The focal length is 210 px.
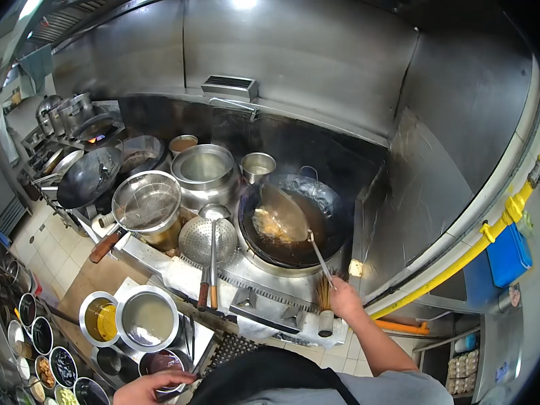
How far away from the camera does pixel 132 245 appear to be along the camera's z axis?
2.274 feet

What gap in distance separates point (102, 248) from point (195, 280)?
346mm

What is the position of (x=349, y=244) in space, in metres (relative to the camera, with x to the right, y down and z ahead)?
(0.351, 0.183, 0.858)

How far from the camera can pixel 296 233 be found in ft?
2.466

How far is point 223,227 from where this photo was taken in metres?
0.847

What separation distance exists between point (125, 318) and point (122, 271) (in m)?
0.892

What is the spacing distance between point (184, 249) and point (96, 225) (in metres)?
0.466

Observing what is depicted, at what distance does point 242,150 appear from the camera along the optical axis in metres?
1.075

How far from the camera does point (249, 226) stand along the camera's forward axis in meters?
0.787

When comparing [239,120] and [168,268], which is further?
[239,120]

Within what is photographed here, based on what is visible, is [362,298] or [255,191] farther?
[255,191]

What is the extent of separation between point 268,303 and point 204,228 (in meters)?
0.421

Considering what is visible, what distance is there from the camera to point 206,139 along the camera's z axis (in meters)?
1.086

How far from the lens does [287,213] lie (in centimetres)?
78.6

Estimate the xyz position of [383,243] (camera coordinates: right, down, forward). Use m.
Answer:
(0.421, 0.145, 0.671)

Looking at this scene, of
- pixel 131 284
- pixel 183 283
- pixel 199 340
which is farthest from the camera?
pixel 131 284

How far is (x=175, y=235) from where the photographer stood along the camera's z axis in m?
0.752

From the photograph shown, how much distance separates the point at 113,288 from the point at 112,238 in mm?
1043

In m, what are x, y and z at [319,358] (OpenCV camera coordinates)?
(0.355, 1.050, 1.092)

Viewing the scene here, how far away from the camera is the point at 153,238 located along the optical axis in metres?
0.685

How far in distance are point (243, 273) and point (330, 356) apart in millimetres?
1001

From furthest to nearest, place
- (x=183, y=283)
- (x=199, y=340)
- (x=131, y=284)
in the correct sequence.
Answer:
1. (x=131, y=284)
2. (x=199, y=340)
3. (x=183, y=283)

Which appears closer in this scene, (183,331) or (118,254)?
(183,331)
